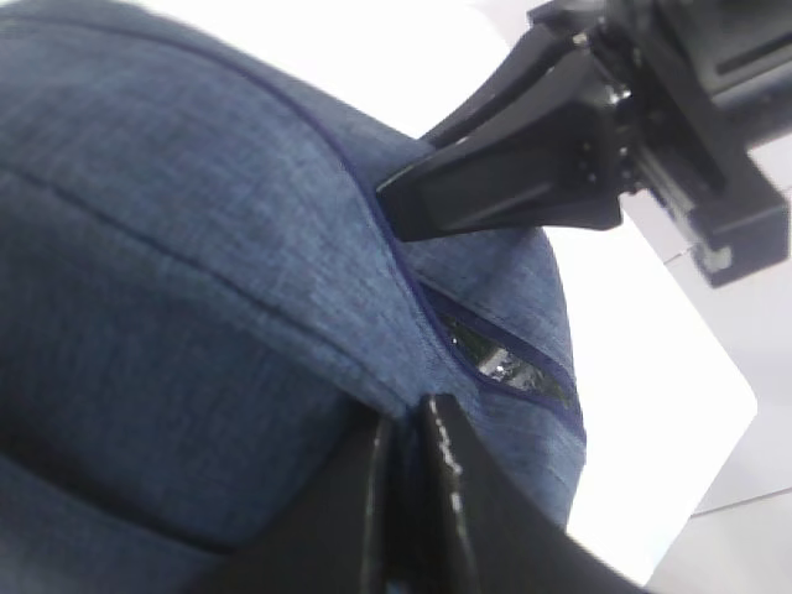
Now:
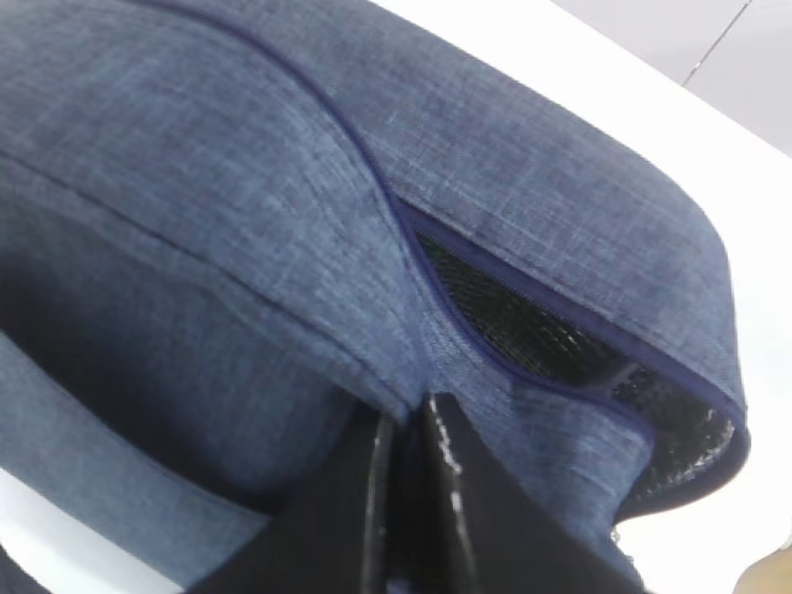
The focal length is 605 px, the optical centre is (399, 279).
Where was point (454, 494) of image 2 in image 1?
on the gripper
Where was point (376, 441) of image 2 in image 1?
on the gripper
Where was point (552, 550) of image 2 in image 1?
on the gripper
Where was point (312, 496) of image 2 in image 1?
on the gripper
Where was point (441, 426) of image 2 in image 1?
on the gripper
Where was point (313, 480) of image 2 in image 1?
on the gripper
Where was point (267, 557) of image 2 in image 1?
on the gripper
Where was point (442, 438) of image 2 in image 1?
on the gripper
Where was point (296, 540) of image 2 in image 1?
on the gripper
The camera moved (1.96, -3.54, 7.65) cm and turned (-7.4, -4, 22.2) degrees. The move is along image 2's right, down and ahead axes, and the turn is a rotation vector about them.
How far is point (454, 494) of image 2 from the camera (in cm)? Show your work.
In image 1: it moves with the camera, so can't triangulate
Depth ≈ 8.4 cm
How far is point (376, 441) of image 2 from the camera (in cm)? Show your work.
In image 1: it moves with the camera, so can't triangulate
Depth ≈ 9.2 cm
